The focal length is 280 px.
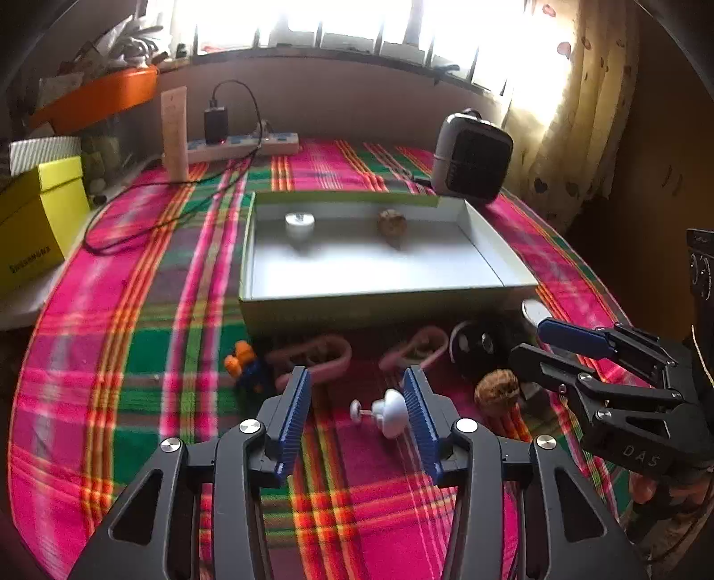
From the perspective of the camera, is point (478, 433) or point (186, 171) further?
point (186, 171)

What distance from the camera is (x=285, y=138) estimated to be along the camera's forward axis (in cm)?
40.8

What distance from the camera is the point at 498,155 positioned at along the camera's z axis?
319mm

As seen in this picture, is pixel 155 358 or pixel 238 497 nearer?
pixel 238 497

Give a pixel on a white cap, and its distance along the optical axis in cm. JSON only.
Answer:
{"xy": [300, 225], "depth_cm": 23.5}

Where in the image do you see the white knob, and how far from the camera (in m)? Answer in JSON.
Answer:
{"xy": [391, 413], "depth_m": 0.131}

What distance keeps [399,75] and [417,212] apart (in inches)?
18.67

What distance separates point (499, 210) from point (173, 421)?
19.58 inches

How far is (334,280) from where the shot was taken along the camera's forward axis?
0.219 metres

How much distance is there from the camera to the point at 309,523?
0.104 meters

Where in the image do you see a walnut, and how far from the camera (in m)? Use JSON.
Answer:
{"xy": [392, 225], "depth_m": 0.260}

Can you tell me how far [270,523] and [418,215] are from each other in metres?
0.313

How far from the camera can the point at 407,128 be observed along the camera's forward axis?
584 millimetres

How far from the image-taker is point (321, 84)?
1.518 feet

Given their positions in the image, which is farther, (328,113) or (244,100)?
(328,113)

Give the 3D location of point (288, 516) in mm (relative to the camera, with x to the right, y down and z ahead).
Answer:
(-34, 107, 104)

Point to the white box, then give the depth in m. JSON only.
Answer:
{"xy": [379, 268], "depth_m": 0.239}

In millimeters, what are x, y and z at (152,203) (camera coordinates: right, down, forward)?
(-268, -131, 270)

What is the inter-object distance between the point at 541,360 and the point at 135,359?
0.831ft

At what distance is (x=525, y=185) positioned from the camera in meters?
0.700

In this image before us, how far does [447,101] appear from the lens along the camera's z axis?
549 mm
